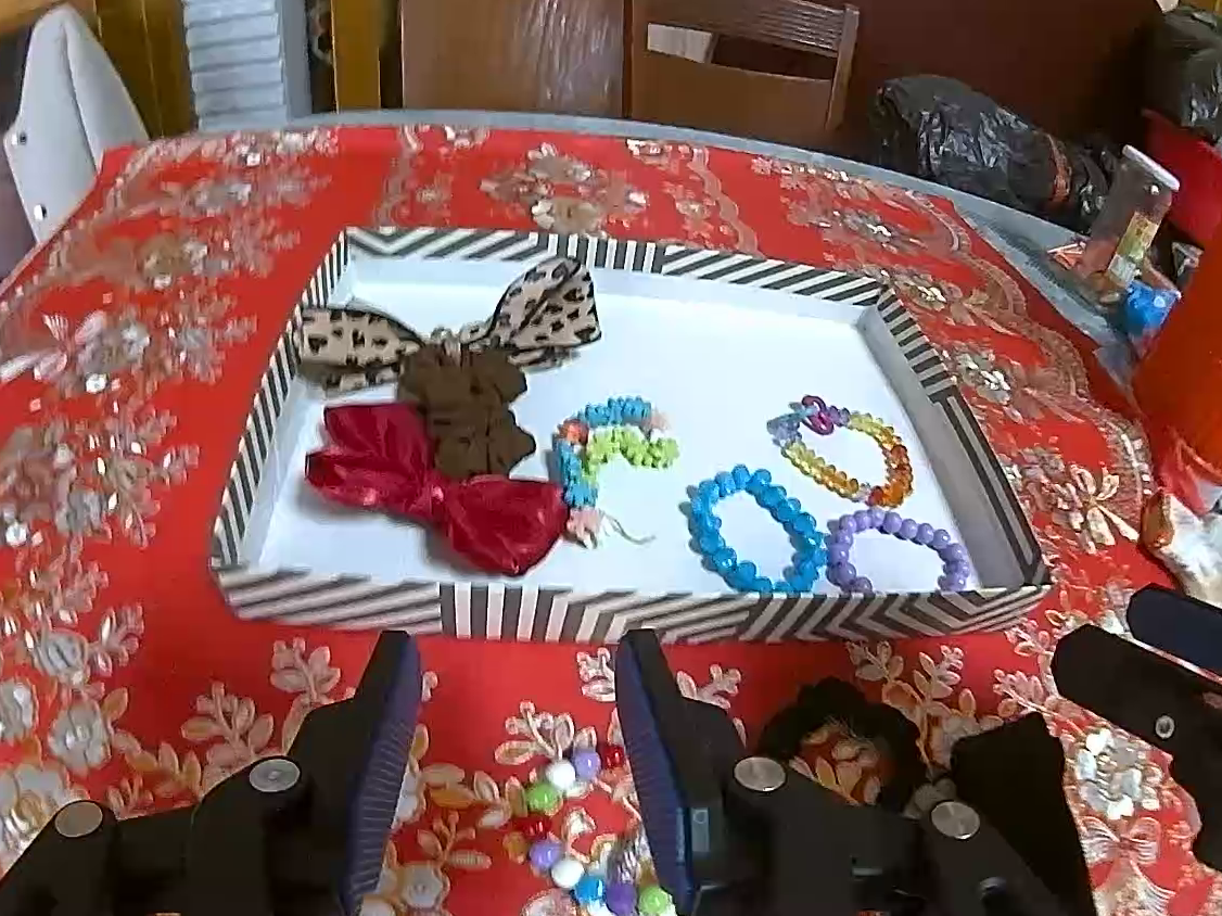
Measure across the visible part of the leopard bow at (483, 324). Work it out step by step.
Physical size ≈ 13.6 cm
Edge pixels: (302, 361), (594, 302)
Size in pixels = √((594 - 302)² + (361 - 302)²) = 298 px
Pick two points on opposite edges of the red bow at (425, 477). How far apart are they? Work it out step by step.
Physical size ≈ 10.5 cm
Edge pixels: (327, 432), (559, 538)
Size in pixels = √((559 - 327)² + (538 - 432)²) = 255 px
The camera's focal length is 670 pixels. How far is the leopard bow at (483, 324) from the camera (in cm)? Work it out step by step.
Distance = focal length · physical size / size in pixels = 670 · 13.6 / 298 = 30.6 cm
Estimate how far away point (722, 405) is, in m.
0.322
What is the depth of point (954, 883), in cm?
5.0
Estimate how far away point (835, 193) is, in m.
0.551
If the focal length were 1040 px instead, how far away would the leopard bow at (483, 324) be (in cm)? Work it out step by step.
Distance = focal length · physical size / size in pixels = 1040 · 13.6 / 298 = 47.5 cm
